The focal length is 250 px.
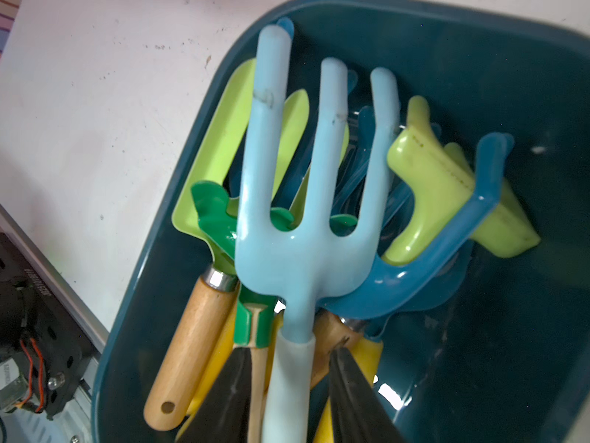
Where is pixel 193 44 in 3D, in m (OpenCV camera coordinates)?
(-0.087, -0.142, 0.214)

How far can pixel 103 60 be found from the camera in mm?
251

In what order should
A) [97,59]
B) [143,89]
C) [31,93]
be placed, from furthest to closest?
1. [31,93]
2. [97,59]
3. [143,89]

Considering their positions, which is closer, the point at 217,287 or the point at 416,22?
the point at 416,22

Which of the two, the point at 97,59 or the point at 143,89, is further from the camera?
the point at 97,59

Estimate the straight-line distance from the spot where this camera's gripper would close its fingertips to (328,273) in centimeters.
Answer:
3.5

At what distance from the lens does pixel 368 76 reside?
123 millimetres

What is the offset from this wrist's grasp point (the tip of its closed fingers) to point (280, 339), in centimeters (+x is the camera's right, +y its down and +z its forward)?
(-0.7, -0.3, 1.2)

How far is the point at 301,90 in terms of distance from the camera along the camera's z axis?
132 millimetres

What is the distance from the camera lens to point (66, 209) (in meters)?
0.249

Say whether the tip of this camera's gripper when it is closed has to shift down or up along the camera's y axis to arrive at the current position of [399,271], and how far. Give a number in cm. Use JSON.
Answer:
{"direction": "up", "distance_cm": 3.0}

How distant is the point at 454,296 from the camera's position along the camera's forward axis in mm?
131

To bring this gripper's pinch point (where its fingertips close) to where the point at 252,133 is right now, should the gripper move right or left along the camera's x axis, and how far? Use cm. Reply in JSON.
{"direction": "left", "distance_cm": 1.8}

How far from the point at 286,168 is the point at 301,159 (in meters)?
0.010

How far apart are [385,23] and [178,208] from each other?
12.7 cm

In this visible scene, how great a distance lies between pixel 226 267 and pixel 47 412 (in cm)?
24.0

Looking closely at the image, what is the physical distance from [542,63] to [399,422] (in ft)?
0.541

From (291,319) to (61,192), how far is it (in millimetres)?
286

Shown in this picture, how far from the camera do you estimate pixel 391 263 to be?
0.363 ft

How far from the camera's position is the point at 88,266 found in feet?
0.762

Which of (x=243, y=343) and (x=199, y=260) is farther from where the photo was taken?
(x=199, y=260)

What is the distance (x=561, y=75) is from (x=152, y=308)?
0.668 feet

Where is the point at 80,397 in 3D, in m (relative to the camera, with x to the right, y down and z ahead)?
(-0.189, 0.144, 0.220)

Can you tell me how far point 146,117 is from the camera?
22.4 centimetres

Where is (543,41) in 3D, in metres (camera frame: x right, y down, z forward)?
(0.078, -0.052, 0.077)

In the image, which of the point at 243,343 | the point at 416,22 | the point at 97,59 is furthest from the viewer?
the point at 97,59

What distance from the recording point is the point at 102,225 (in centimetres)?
23.1
